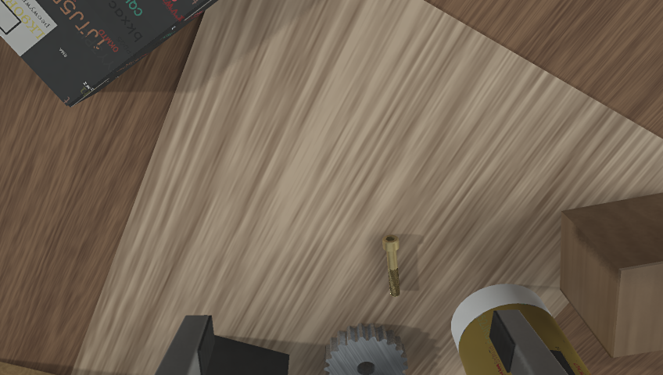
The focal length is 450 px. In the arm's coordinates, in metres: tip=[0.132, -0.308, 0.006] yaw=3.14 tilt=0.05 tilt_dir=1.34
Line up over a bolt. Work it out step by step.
Bolt: pixel (392, 263)
Going straight down, the gripper lands at: (342, 198)
Gap right in the image ≈ 0.024 m
Gap up in the image ≈ -0.032 m
Image right, in the arm's axes = (cos(yaw), sin(yaw)) = (cos(3.14), sin(3.14)) = (-1.000, 0.002)
Image up, in the arm's axes = (-sin(yaw), cos(yaw)) = (-0.002, -1.000)
Move = gap right × image right + gap up × image up = 0.024 × (-1.000, 0.002) + (-0.032) × (-0.002, -1.000) = (-0.024, 0.032) m
New position = tip + move = (0.132, -0.308) + (-0.024, 0.032) = (0.108, -0.276) m
Length of the move = √((-0.024)² + 0.032²) = 0.040 m
Lined up already (within 0.02 m)? 0.040 ≥ 0.02, so no
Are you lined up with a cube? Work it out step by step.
Cube: pixel (616, 272)
Going straight down, the gripper lands at: (342, 198)
Gap right in the image ≈ 0.102 m
Gap up in the image ≈ -0.010 m
Image right, in the arm's axes = (cos(yaw), sin(yaw)) = (cos(3.14), sin(3.14)) = (-1.000, 0.002)
Image up, in the arm's axes = (-sin(yaw), cos(yaw)) = (-0.002, -1.000)
Move = gap right × image right + gap up × image up = 0.102 × (-1.000, 0.002) + (-0.010) × (-0.002, -1.000) = (-0.102, 0.010) m
New position = tip + move = (0.132, -0.308) + (-0.102, 0.010) = (0.030, -0.298) m
Length of the move = √((-0.102)² + 0.010²) = 0.102 m
Lined up (within 0.02 m)? 0.102 ≥ 0.02, so no
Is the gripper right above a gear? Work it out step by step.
Gear: pixel (365, 348)
Going straight down, the gripper lands at: (342, 198)
Gap right in the image ≈ 0.012 m
Gap up in the image ≈ -0.082 m
Image right, in the arm's axes = (cos(yaw), sin(yaw)) = (cos(3.14), sin(3.14)) = (-1.000, 0.002)
Image up, in the arm's axes = (-sin(yaw), cos(yaw)) = (-0.002, -1.000)
Move = gap right × image right + gap up × image up = 0.012 × (-1.000, 0.002) + (-0.082) × (-0.002, -1.000) = (-0.012, 0.082) m
New position = tip + move = (0.132, -0.308) + (-0.012, 0.082) = (0.120, -0.226) m
Length of the move = √((-0.012)² + 0.082²) = 0.083 m
Lined up (within 0.02 m)? 0.083 ≥ 0.02, so no
